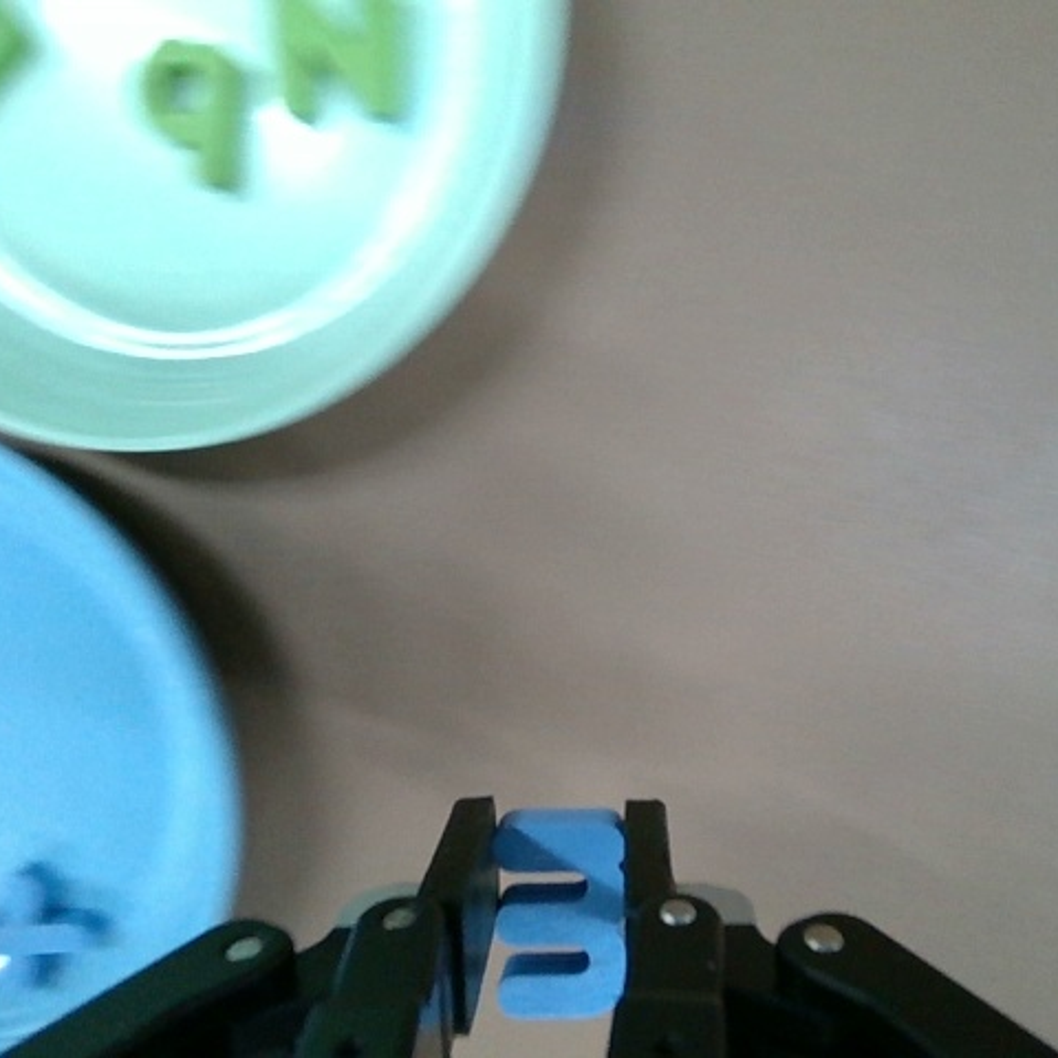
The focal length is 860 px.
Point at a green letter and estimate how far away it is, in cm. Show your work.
Pixel: (192, 87)
Endpoints: (148, 114), (243, 114)
Span in the image = 243 − 148 = 95 px
Real span ≈ 2.5 cm
Distance from the camera = focal length × real span ÷ span in the image = 860 × 2.5 ÷ 95 = 22.6 cm
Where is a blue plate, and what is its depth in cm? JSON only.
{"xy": [69, 759], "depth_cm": 24.0}
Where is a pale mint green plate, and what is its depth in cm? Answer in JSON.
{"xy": [133, 287], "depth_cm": 22.2}
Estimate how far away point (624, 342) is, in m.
0.216
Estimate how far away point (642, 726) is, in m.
0.229
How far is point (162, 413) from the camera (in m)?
0.209
